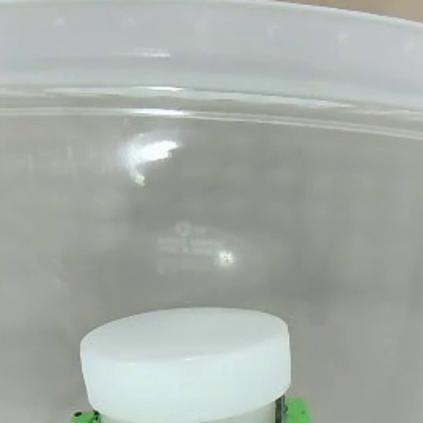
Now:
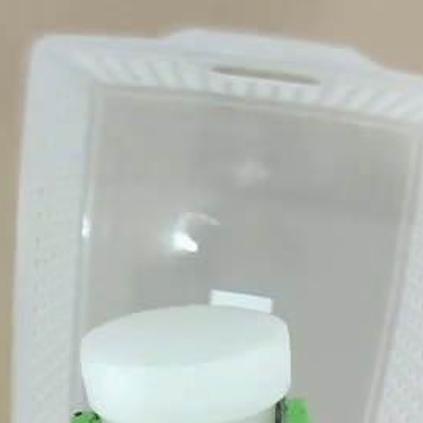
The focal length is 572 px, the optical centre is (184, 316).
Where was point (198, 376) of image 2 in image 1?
moved
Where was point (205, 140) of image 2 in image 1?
[86, 193]
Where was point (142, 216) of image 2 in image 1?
out of view
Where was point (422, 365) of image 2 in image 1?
out of view
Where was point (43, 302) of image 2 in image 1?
out of view
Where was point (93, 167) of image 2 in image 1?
out of view
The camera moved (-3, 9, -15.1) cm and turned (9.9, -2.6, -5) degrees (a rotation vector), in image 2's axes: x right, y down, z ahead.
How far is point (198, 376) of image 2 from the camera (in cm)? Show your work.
In image 1: it moved, so can't triangulate
Depth by eye: about 12.9 cm
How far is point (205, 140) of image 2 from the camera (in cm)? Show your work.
In image 1: (86, 193)
Lens distortion: too large to triangulate
Depth by eye: about 31.2 cm
